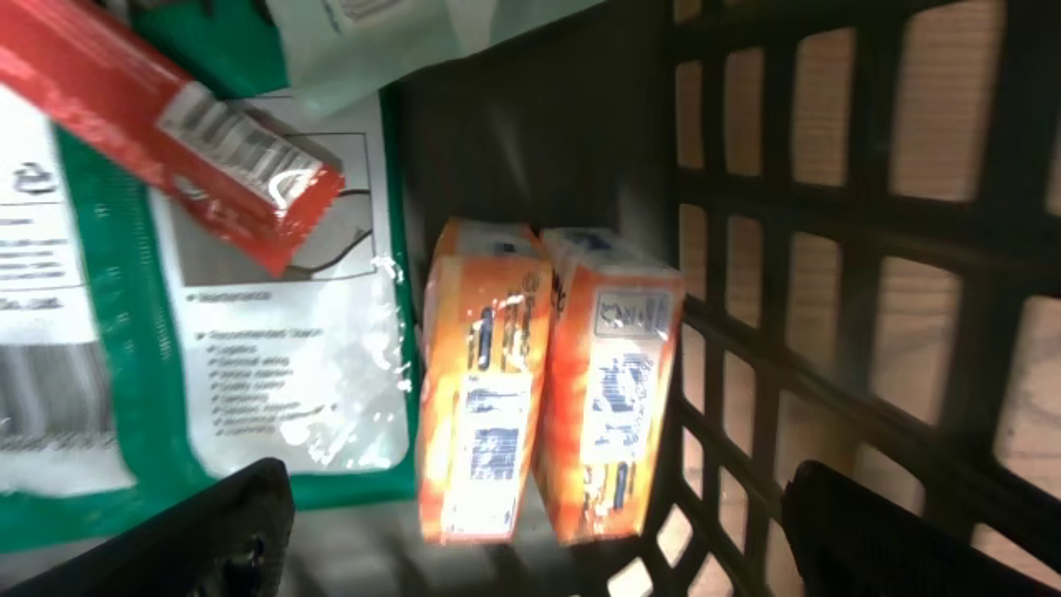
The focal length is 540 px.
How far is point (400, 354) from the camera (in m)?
0.167
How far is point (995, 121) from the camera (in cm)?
7.1
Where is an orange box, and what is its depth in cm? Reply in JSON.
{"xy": [488, 312], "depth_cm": 12.0}
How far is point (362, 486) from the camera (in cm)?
17.9
